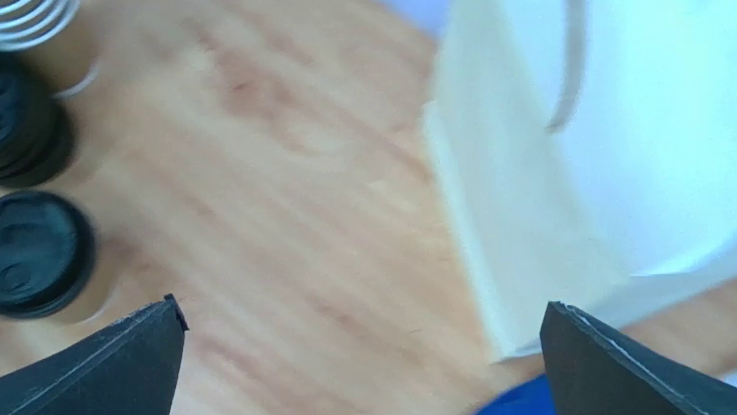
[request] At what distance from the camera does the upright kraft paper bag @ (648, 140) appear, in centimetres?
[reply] Approximately 29.4 cm.
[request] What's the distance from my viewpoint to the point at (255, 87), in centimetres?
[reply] Approximately 58.5 cm.
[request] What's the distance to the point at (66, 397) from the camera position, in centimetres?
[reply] Approximately 9.3 cm.
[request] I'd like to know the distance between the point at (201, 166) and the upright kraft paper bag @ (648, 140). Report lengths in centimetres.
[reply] Approximately 37.3 cm.
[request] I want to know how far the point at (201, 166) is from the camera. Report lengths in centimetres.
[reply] Approximately 55.4 cm.
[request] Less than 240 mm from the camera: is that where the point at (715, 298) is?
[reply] Nope.
